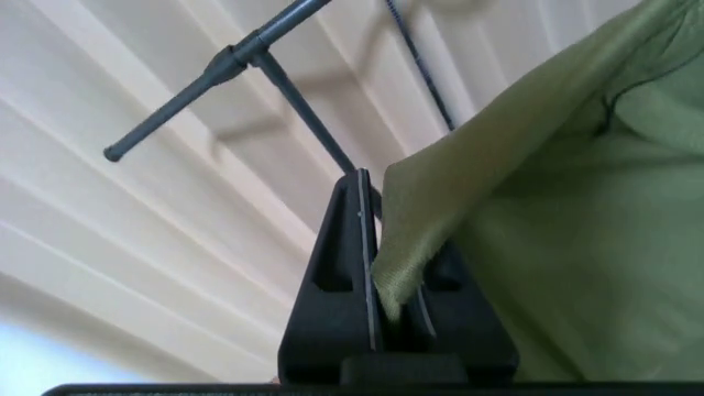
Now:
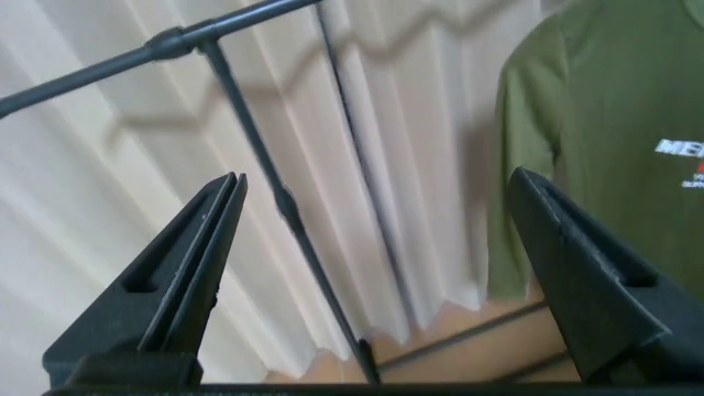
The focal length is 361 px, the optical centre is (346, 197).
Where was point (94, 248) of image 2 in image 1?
[223, 244]
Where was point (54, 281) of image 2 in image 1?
[202, 271]
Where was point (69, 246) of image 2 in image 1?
[205, 245]
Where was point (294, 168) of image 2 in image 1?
[384, 151]
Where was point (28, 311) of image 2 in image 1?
[191, 295]
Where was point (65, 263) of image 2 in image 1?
[206, 257]
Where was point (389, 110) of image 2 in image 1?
[482, 69]
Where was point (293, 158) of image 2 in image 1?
[381, 141]
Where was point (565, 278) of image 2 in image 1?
on the gripper
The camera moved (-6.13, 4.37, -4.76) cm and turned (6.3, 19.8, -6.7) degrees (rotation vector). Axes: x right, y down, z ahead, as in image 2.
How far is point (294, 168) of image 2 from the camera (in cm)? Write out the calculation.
Match in image 1: (384, 151)
Lens distortion: small
Without the rotation = (384, 151) rotated by (-6.3, -19.8, 6.7) degrees = (261, 188)
Disparity in x = 261 − 294 = -33 px
Pixels from centre = 261 − 346 = -85 px
Depth = (focal length × move right − pixels from centre × move ahead) / disparity = (361 × (-6.13) − (-85) × (-4.76)) / (-33) = (-2212.93 − 404.6) / (-33) = -2617.53 / (-33) = 79.3 cm
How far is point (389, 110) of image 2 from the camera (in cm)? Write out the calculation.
Match in image 1: (482, 69)
Lens distortion: small
Without the rotation = (482, 69) rotated by (-6.3, -19.8, 6.7) degrees = (360, 128)
Disparity in x = 360 − 389 = -29 px
Pixels from centre = 360 − 346 = 14 px
Depth = (focal length × move right − pixels from centre × move ahead) / disparity = (361 × (-6.13) − 14 × (-4.76)) / (-29) = (-2212.93 − (-66.64)) / (-29) = -2146.29 / (-29) = 74.0 cm
